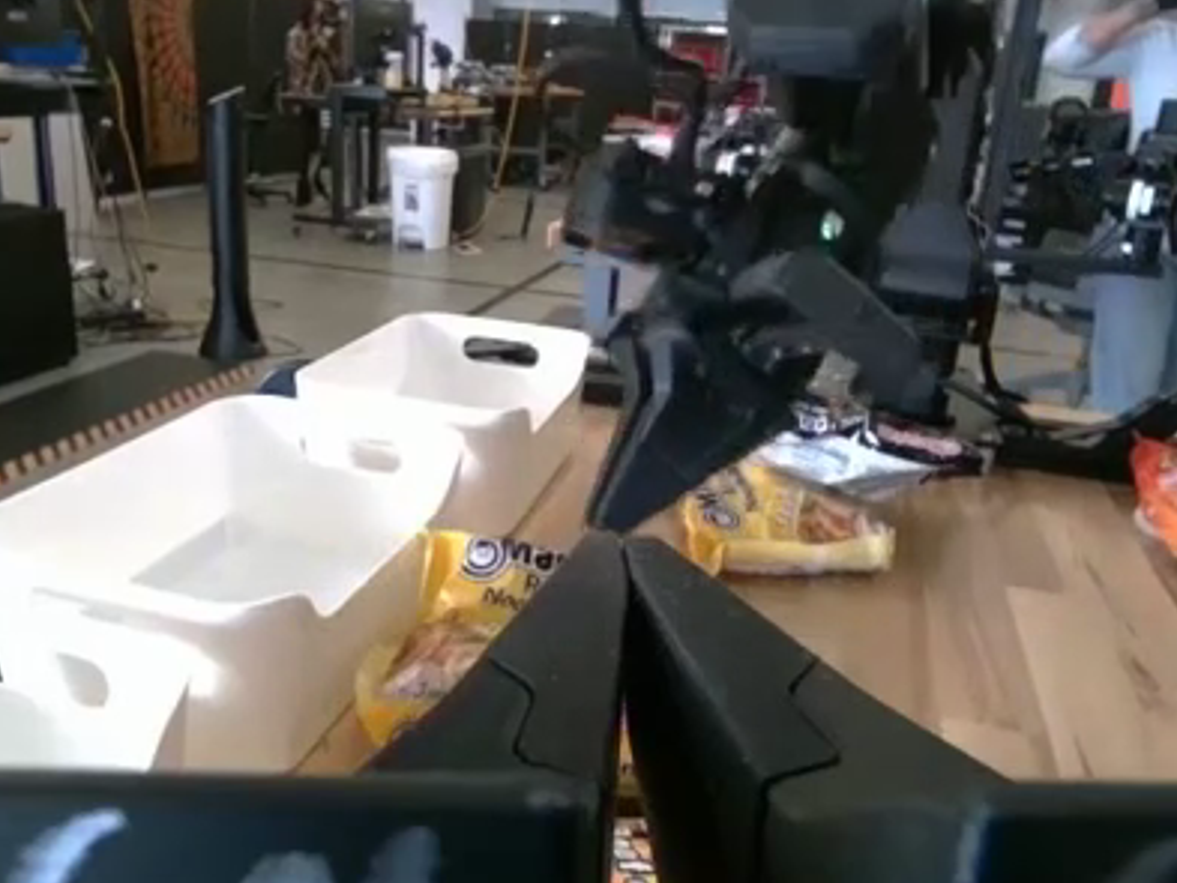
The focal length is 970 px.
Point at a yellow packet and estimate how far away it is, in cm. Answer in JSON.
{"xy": [765, 528], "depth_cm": 53.0}
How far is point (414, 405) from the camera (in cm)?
51.3
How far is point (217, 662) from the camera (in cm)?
32.4
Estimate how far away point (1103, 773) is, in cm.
38.3
